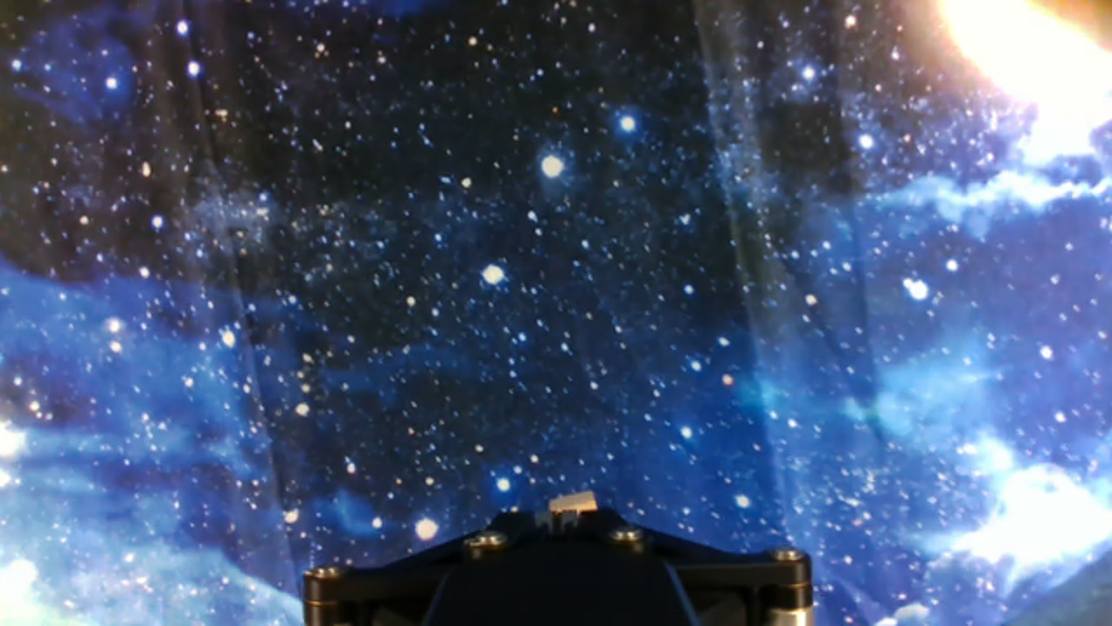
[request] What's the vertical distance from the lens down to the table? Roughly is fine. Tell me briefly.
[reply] It's 34 cm up.
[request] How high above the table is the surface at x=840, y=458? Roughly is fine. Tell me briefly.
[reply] Its height is 0 cm.
